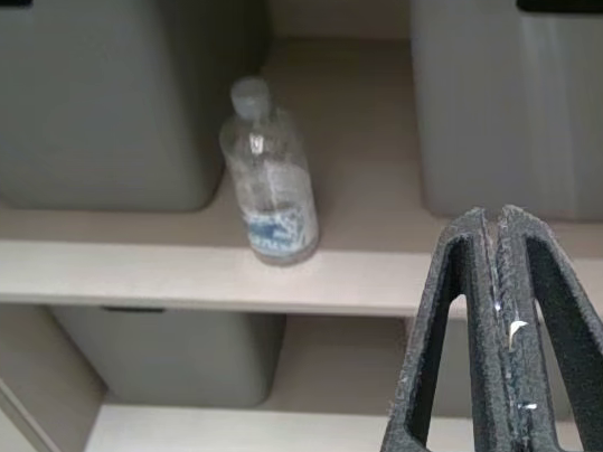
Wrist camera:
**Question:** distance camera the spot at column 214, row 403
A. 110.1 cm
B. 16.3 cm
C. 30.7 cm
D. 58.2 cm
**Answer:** A

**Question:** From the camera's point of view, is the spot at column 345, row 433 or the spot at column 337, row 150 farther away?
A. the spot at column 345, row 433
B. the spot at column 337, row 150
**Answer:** A

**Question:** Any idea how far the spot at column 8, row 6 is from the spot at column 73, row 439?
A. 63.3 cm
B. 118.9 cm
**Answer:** A

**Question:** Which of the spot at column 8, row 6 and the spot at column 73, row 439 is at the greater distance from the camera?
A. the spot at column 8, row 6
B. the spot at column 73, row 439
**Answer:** B

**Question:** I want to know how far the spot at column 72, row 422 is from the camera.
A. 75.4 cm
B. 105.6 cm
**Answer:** B

